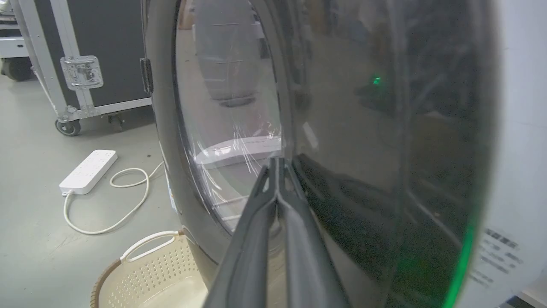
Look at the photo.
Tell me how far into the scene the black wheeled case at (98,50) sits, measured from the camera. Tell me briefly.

815 mm.

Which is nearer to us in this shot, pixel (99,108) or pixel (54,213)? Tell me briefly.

Pixel (54,213) is the nearer one.

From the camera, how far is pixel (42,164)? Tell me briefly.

About 806 mm.

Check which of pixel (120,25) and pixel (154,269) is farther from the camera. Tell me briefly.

pixel (120,25)

